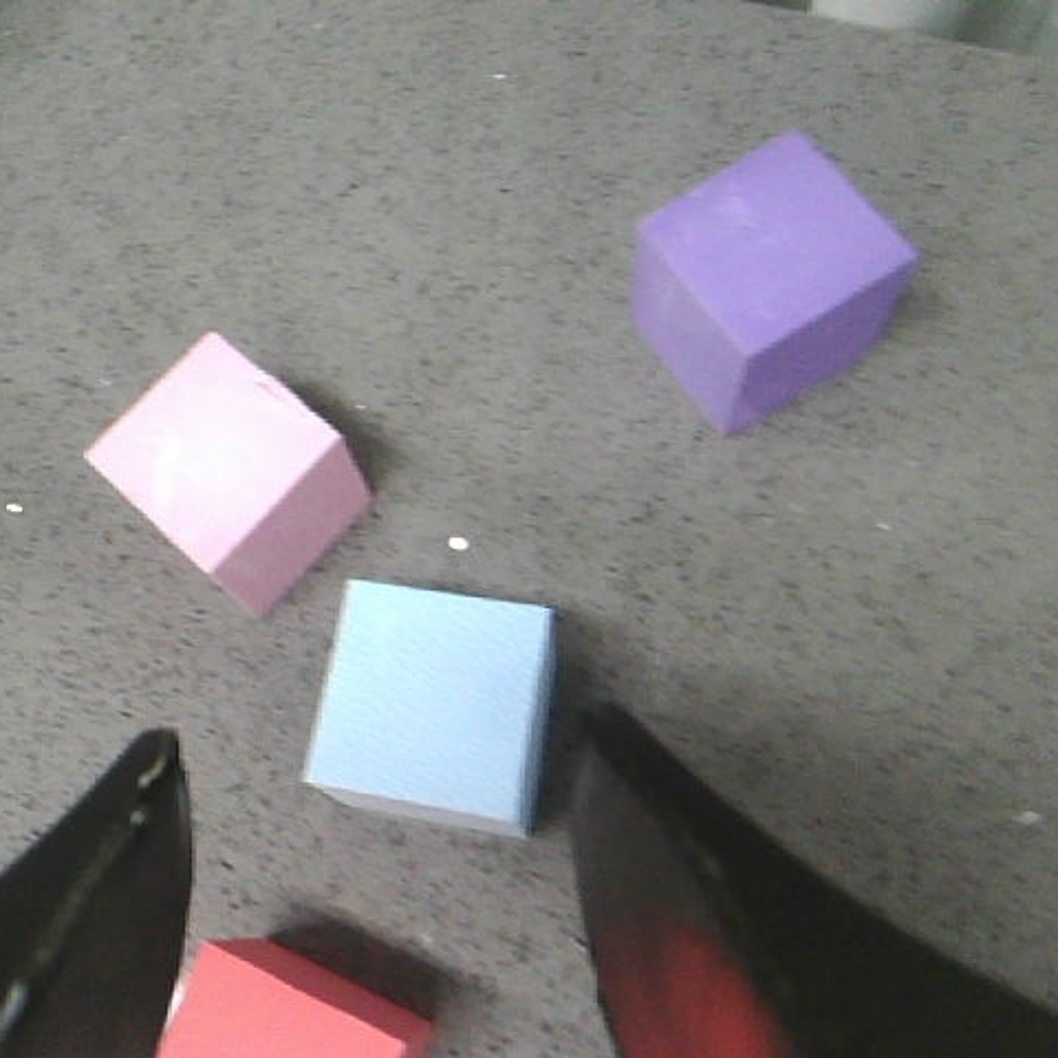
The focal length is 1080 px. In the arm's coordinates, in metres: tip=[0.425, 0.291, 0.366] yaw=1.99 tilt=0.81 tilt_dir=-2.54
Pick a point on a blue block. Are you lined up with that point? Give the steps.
Blue block: at (433, 715)
Spot straight below the gripper: (552, 935)
Error right in the picture ≈ -0.022 m
Error up in the picture ≈ 0.053 m
Picture right, in the arm's axes = (cos(yaw), sin(yaw)) = (cos(1.99), sin(1.99)) = (-0.407, 0.913)
Picture up, in the arm's axes = (-sin(yaw), cos(yaw)) = (-0.913, -0.407)
Move = error right · picture right + error up · picture up = -0.022 · (-0.407, 0.913) + 0.053 · (-0.913, -0.407) = (-0.039, -0.042) m
Goal = tip + move = (0.425, 0.291) + (-0.039, -0.042) = (0.386, 0.249) m
Length of the move = √((-0.039)² + (-0.042)²) = 0.057 m
Lined up (within 0.02 m)? 0.057 ≥ 0.02, so no
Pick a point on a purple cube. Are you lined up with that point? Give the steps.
Purple cube: at (770, 270)
Spot straight below the gripper: (552, 935)
Error right in the picture ≈ 0.087 m
Error up in the picture ≈ 0.183 m
Picture right, in the arm's axes = (cos(yaw), sin(yaw)) = (cos(1.99), sin(1.99)) = (-0.407, 0.913)
Picture up, in the arm's axes = (-sin(yaw), cos(yaw)) = (-0.913, -0.407)
Move = error right · picture right + error up · picture up = 0.087 · (-0.407, 0.913) + 0.183 · (-0.913, -0.407) = (-0.202, 0.005) m
Goal = tip + move = (0.425, 0.291) + (-0.202, 0.005) = (0.223, 0.296) m
Length of the move = √((-0.202)² + 0.005²) = 0.202 m
Lined up (within 0.02 m)? 0.202 ≥ 0.02, so no
